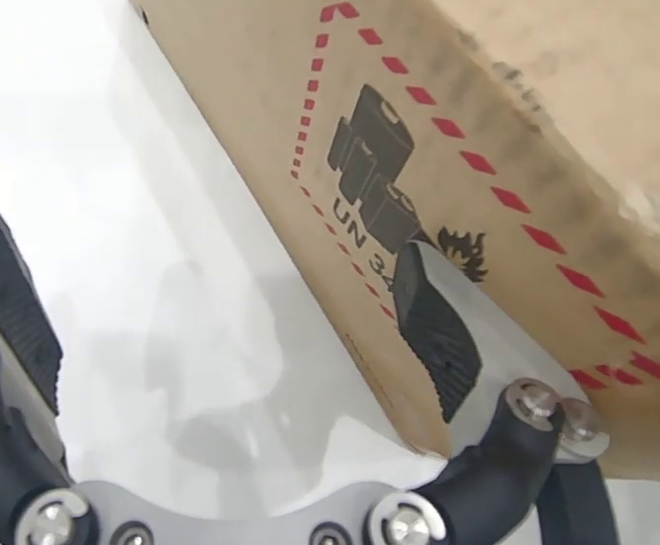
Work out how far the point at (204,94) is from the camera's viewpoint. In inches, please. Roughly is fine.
9 inches
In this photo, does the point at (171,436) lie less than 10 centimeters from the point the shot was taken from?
No
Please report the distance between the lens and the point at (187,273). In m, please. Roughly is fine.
0.22 meters
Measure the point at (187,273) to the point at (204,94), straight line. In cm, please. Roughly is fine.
9 centimeters
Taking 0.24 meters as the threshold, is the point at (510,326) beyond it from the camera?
No
